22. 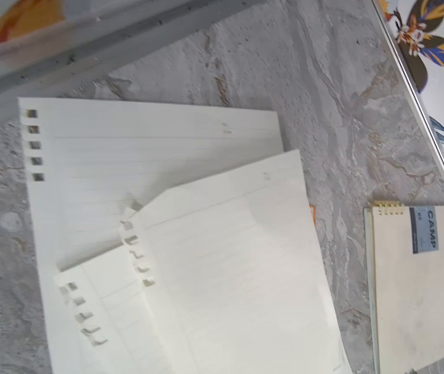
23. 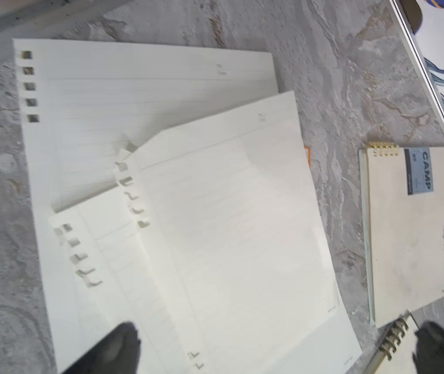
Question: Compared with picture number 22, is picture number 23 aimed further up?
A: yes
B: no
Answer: B: no

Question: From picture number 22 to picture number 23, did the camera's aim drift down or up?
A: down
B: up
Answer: A: down

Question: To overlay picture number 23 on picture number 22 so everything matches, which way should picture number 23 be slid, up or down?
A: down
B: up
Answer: A: down

